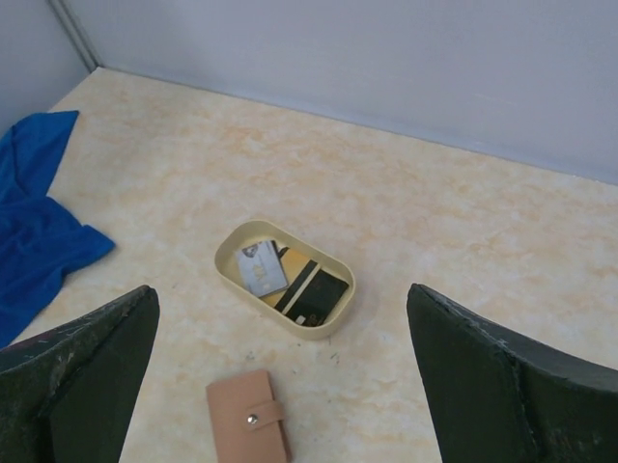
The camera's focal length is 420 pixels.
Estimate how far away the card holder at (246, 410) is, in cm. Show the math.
Actual span ≈ 7.8 cm
Opposite edges: (212, 426), (283, 414)
Apparent span = √((283 - 212)² + (426 - 414)²) = 72 px
Depth = focal length · actual span / apparent span = 420 · 7.8 / 72 = 45.5 cm
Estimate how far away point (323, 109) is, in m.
0.752
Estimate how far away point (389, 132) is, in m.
0.708
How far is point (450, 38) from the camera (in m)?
0.557
